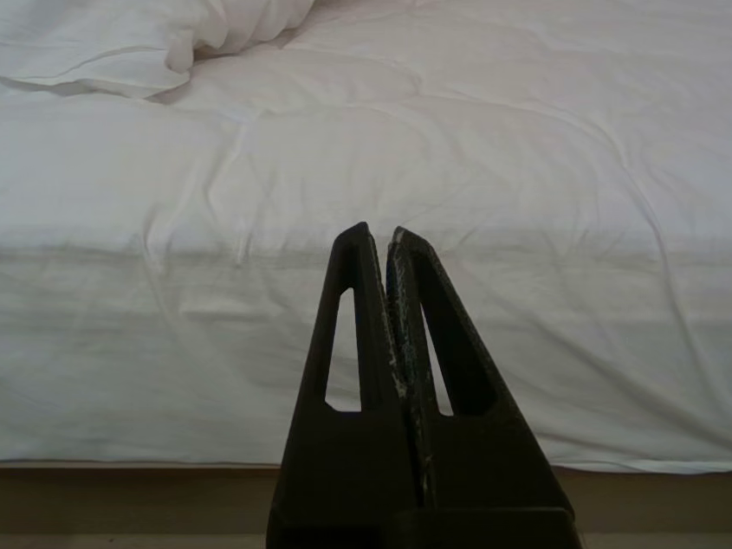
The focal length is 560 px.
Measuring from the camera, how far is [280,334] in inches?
16.48

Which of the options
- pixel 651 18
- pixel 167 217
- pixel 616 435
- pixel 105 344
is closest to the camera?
pixel 167 217

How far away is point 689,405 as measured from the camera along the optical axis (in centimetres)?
45.5

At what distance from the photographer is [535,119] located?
0.461 m

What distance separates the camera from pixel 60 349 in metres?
0.430

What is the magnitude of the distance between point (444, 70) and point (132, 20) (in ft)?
0.977

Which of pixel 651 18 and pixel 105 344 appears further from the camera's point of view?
pixel 651 18

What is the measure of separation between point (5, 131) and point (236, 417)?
11.97 inches

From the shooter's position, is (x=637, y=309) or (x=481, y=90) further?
(x=481, y=90)

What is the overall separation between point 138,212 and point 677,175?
39.8 centimetres

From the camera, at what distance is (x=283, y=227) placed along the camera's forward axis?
15.37 inches

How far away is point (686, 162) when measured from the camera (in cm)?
43.6

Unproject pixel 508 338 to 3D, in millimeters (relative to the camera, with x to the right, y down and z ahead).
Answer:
(104, 47, 421)

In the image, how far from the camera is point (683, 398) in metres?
0.450

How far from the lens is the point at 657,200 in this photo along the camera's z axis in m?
0.410

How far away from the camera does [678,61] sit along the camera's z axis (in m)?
0.576

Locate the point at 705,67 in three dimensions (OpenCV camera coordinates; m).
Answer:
(0.333, -0.204, 0.562)

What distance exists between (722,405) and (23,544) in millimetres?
852

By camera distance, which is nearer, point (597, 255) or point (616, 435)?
point (597, 255)

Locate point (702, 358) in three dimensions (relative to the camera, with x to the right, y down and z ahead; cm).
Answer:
(25.1, 6.3, 43.0)

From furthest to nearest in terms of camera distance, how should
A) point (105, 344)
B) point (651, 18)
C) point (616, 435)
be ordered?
point (651, 18), point (616, 435), point (105, 344)

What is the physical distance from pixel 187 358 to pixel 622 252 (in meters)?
0.330

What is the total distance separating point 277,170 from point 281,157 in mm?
16
